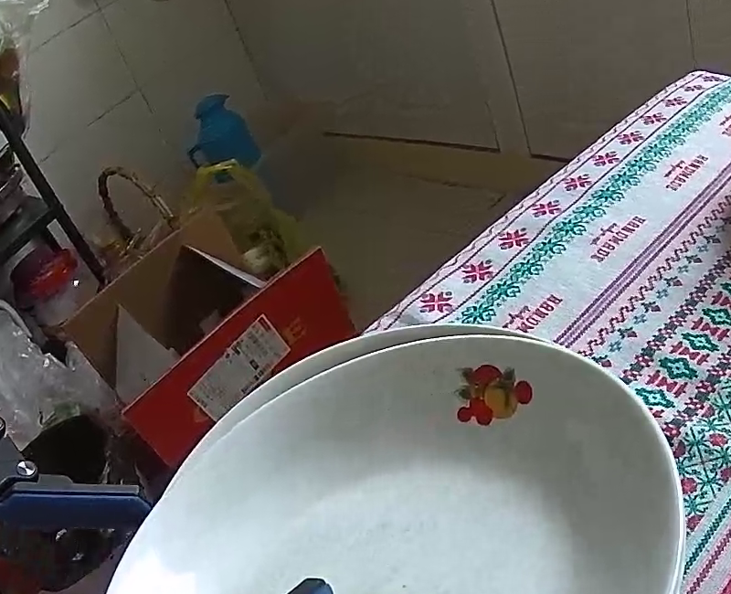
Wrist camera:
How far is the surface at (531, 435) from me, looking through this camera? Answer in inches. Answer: That's 7.5 in.
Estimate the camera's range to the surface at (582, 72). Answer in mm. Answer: 1123 mm.
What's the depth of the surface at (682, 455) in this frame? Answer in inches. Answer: 8.3 in or so.
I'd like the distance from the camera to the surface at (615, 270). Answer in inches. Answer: 11.7 in, roughly.
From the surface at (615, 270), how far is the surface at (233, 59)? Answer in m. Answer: Roughly 1.679 m.
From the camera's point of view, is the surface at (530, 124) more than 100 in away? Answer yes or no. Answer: No
